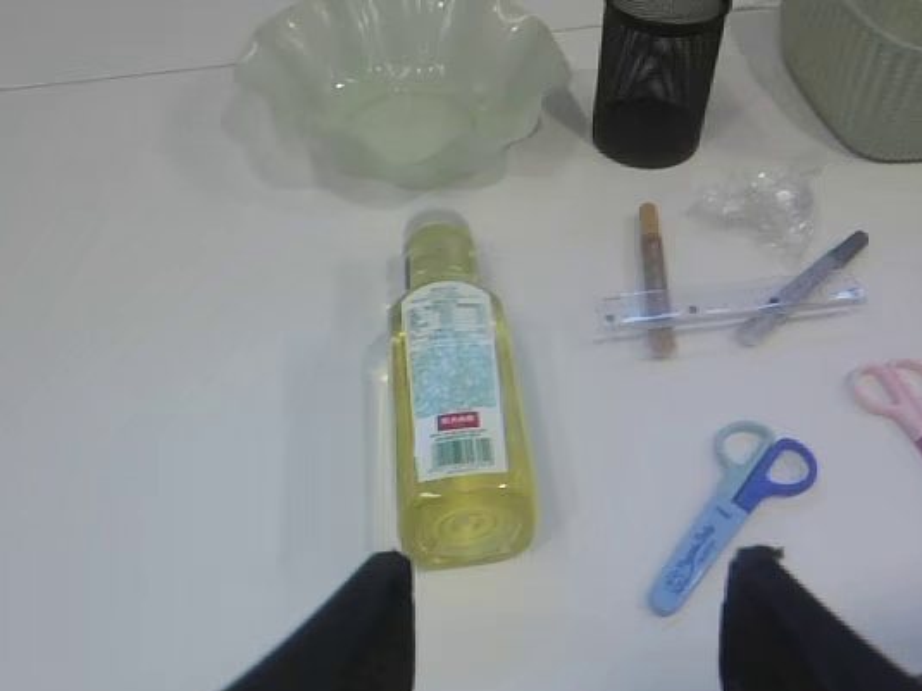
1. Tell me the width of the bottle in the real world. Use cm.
approx. 5.6cm
